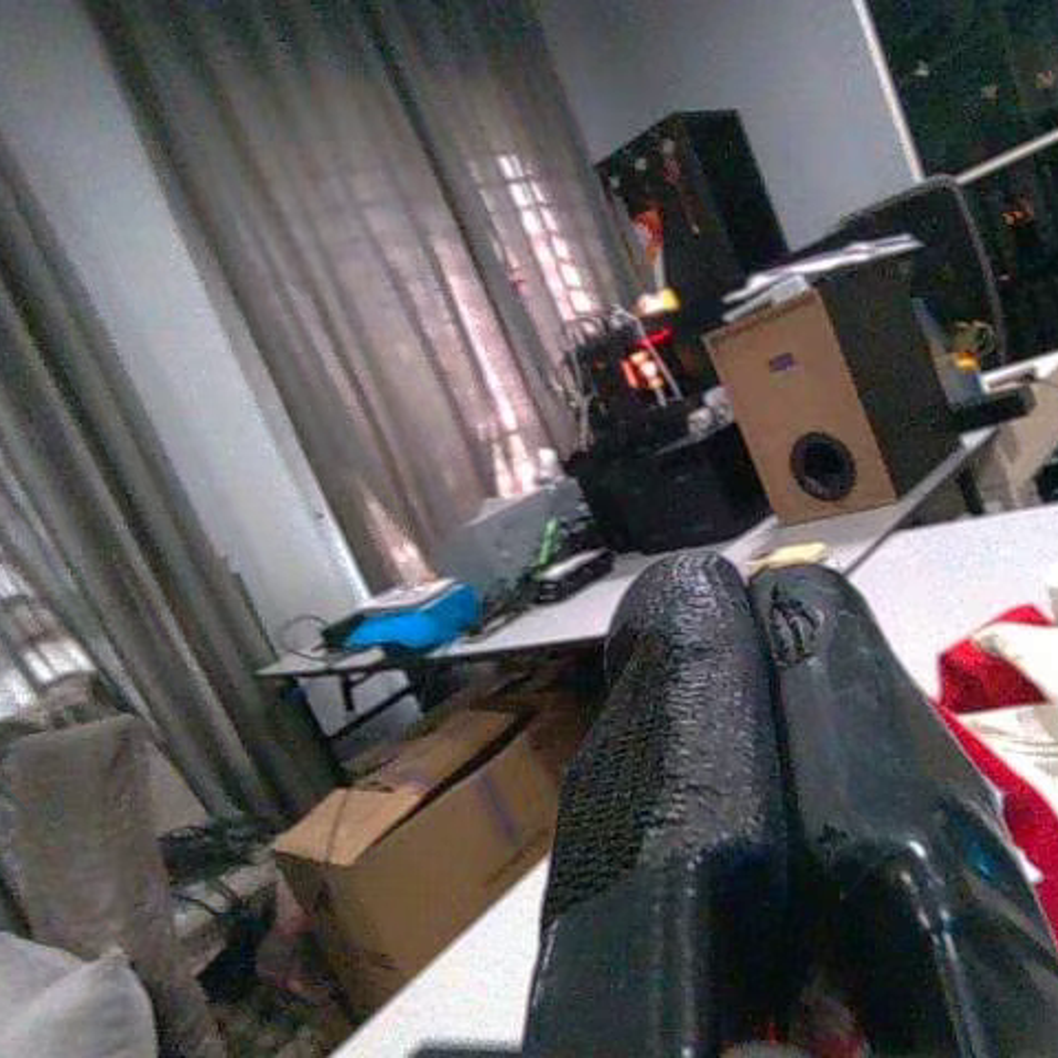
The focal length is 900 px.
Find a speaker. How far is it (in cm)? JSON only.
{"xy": [871, 391], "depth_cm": 127.2}
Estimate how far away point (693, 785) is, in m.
0.06
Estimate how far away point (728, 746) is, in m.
0.07
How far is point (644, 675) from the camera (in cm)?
7.3
